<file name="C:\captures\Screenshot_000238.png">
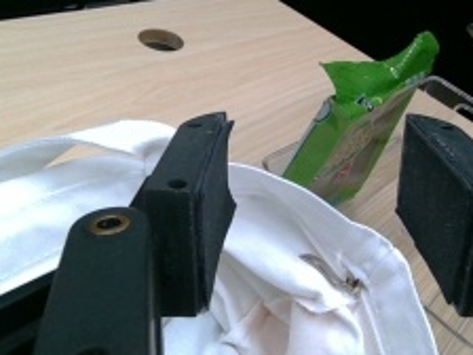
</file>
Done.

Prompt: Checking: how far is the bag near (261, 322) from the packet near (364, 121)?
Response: 12.5cm.

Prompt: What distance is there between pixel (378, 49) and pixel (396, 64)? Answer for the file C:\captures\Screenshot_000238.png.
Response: 98.2cm.

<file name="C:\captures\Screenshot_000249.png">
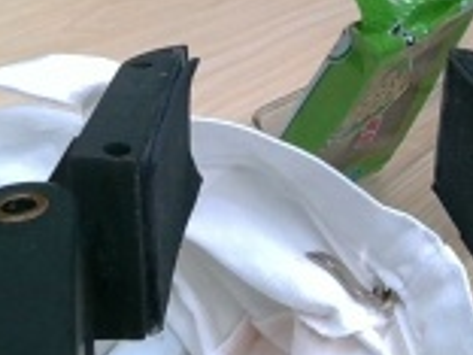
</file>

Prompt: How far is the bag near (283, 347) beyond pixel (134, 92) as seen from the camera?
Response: 15.8cm.

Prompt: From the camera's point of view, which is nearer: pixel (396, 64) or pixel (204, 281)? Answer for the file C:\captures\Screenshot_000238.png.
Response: Pixel (204, 281).

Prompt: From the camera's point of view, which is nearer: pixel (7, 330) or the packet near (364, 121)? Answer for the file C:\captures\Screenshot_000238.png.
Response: Pixel (7, 330).

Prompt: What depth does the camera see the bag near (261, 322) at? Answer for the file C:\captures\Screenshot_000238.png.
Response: 25.9cm.

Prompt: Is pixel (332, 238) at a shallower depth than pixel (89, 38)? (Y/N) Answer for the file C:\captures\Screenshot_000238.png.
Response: Y.

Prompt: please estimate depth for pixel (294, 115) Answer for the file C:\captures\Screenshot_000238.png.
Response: 46.2cm.

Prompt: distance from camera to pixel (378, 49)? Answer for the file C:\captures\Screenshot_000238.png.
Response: 115.6cm.

